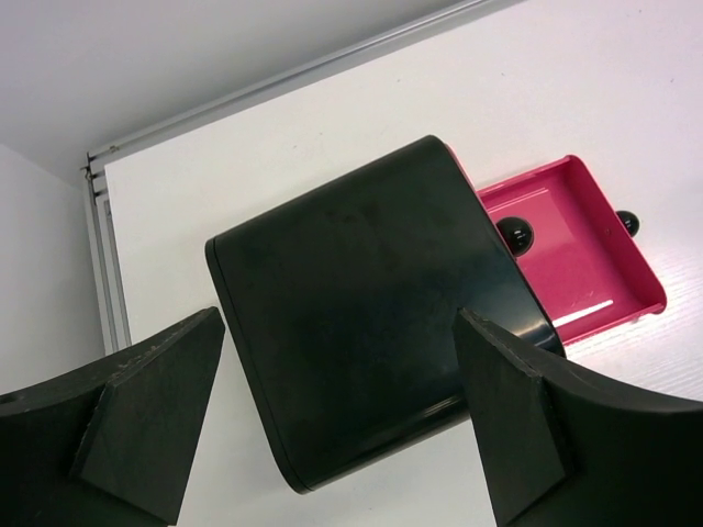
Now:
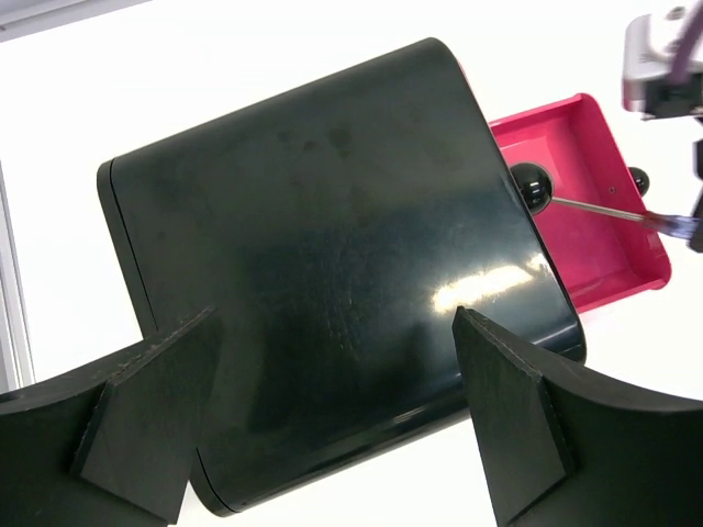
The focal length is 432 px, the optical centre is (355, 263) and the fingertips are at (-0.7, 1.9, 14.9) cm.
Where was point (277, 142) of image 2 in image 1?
[325, 217]
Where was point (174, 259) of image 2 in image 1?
[259, 303]
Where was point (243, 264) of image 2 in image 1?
[305, 304]
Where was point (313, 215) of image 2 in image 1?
[353, 267]
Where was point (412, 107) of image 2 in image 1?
[419, 185]
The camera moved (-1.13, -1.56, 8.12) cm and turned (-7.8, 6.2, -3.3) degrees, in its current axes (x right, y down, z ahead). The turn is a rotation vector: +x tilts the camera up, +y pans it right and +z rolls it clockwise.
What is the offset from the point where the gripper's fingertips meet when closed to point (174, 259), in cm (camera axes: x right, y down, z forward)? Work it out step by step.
Same point in image 1: (259, 303)
Lens distortion: small
Without the rotation = (259, 303) rotated by (7.8, -6.2, 3.3) degrees = (208, 237)
Disparity in x = 208 - 174 = 34 px
Pixels from centre = 208 - 355 = -147 px
Depth = (focal length * move right - pixels from centre * move ahead) / disparity = (432 * (-1.13) - (-147) * 8.12) / 34 = (-488.16 - (-1193.64)) / 34 = 705.48 / 34 = 20.7 cm
Right of the camera = (x - centre x) * depth / focal length = (174 - 355) * 20.7 / 432 = -8.7 cm
Down from the camera = (y - centre y) * depth / focal length = (259 - 263) * 20.7 / 432 = -0.2 cm
From the fingertips = (right, down, depth) - fingertips = (-8.7, -0.2, 20.7) - (-0.7, 1.9, 14.9) = (-8.0, -2.1, 5.8) cm
Is that point where the fingertips would close? no
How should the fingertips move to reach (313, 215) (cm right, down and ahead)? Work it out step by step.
Same point in image 1: (353, 267)
Lens distortion: small
Without the rotation = (353, 267) rotated by (7.8, -6.2, 3.3) degrees = (307, 206)
Disparity in y = 206 - 215 = -9 px, too small to triangulate
Depth by eye ≈ 20.4 cm
Right of the camera = (x - centre x) * depth / focal length = (313 - 355) * 20.4 / 432 = -2.0 cm
Down from the camera = (y - centre y) * depth / focal length = (215 - 263) * 20.4 / 432 = -2.3 cm
From the fingertips = (right, down, depth) - fingertips = (-2.0, -2.3, 20.4) - (-0.7, 1.9, 14.9) = (-1.3, -4.2, 5.5) cm
Is that point where the fingertips would close? no
